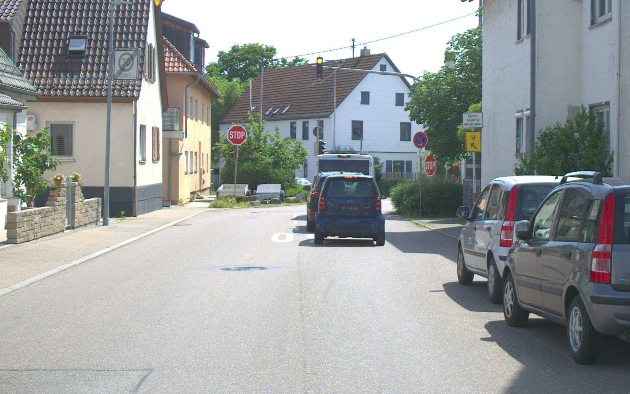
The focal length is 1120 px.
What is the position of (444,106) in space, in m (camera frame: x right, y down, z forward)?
(4.72, -3.09, 40.45)

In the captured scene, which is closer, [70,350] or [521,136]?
[70,350]

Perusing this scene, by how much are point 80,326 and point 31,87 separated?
783 inches

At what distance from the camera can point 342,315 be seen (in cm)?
1222

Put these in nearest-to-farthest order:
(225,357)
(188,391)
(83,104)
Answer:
(188,391), (225,357), (83,104)

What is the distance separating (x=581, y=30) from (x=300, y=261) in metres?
10.3

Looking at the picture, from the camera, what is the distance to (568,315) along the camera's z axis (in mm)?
9495

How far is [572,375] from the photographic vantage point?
8.73 metres

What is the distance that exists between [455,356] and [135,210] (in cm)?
2781

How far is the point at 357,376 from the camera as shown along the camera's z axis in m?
8.50

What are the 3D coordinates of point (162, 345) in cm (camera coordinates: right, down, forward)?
(-132, 133, 987)

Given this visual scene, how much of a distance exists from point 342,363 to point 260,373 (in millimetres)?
778

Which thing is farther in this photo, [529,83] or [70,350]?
[529,83]

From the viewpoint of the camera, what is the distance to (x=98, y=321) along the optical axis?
11635 millimetres

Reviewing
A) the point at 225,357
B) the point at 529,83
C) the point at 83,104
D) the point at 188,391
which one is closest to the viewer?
the point at 188,391

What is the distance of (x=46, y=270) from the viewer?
56.6 feet

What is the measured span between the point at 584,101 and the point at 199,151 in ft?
107

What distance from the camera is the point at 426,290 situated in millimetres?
14818

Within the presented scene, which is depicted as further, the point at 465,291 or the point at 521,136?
the point at 521,136

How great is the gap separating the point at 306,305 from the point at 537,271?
3.24 meters

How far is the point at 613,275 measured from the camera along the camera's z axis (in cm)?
881

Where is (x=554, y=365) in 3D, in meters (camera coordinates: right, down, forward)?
(2.01, 1.42, 9.33)

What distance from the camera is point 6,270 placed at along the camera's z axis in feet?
55.4
